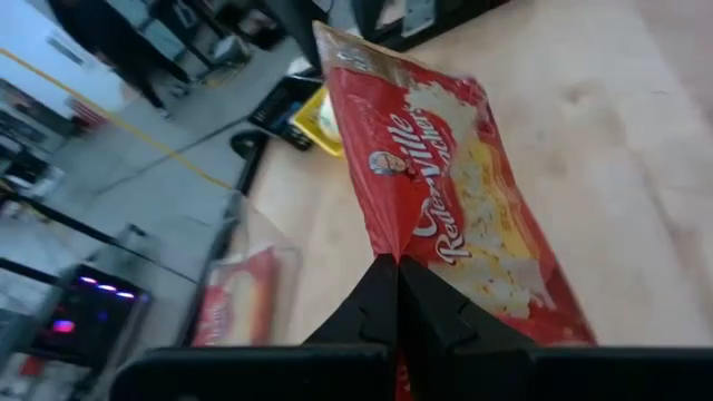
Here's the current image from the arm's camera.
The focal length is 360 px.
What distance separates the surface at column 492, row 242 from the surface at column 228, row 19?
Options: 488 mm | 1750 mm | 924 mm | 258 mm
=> 258 mm
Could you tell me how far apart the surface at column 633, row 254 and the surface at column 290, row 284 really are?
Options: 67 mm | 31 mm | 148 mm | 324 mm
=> 324 mm
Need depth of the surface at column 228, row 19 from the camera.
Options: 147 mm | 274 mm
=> 274 mm
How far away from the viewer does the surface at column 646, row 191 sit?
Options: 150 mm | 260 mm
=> 260 mm
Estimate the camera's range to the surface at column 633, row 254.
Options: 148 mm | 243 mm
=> 243 mm
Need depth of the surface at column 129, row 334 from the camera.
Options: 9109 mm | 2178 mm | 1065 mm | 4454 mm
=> 2178 mm
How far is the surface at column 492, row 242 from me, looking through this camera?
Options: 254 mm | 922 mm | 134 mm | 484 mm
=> 134 mm
